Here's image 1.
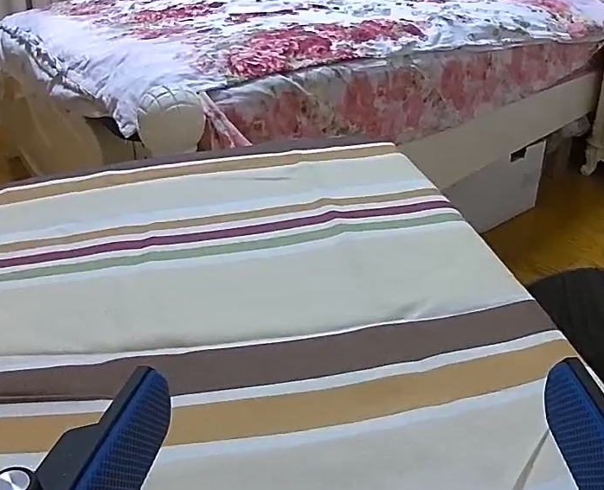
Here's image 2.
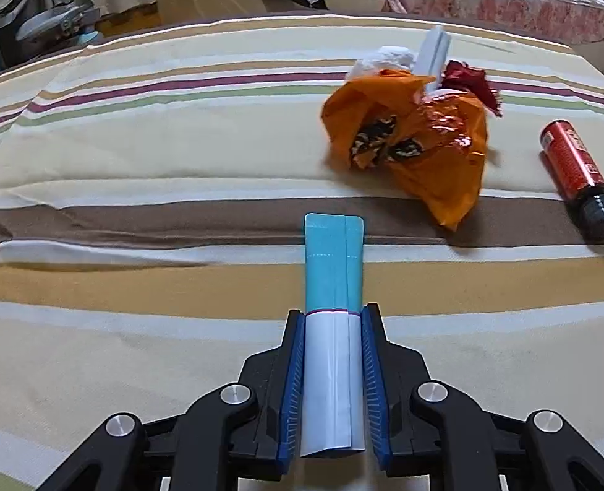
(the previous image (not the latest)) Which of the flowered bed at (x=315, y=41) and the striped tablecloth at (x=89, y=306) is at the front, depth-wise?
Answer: Measured from the camera, the closer of the flowered bed at (x=315, y=41) and the striped tablecloth at (x=89, y=306) is the striped tablecloth.
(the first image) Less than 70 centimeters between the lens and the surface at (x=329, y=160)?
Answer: yep
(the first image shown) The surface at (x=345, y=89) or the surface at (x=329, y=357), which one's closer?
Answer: In the depth comparison of the surface at (x=329, y=357) and the surface at (x=345, y=89), the closer one is the surface at (x=329, y=357).
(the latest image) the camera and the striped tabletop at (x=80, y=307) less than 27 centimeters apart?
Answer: yep
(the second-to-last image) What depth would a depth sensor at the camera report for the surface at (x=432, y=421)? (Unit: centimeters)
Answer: The surface at (x=432, y=421) sits 23.3 centimeters from the camera.
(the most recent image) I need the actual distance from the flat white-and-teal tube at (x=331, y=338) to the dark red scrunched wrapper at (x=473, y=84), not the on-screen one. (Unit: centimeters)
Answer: A straight line from the flat white-and-teal tube at (x=331, y=338) to the dark red scrunched wrapper at (x=473, y=84) would be 15.9 centimeters long.
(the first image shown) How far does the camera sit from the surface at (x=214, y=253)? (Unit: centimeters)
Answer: From where the picture was taken, the surface at (x=214, y=253) is about 35.7 centimeters away.
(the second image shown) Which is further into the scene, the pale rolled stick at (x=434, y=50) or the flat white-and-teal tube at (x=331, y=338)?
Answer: Between the pale rolled stick at (x=434, y=50) and the flat white-and-teal tube at (x=331, y=338), the object deeper in the scene is the pale rolled stick.
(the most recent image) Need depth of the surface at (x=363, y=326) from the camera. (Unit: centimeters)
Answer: The estimated depth of the surface at (x=363, y=326) from the camera is 11.1 centimeters.
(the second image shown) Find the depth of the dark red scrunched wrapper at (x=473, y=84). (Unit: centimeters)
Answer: From where the picture was taken, the dark red scrunched wrapper at (x=473, y=84) is about 18.0 centimeters away.
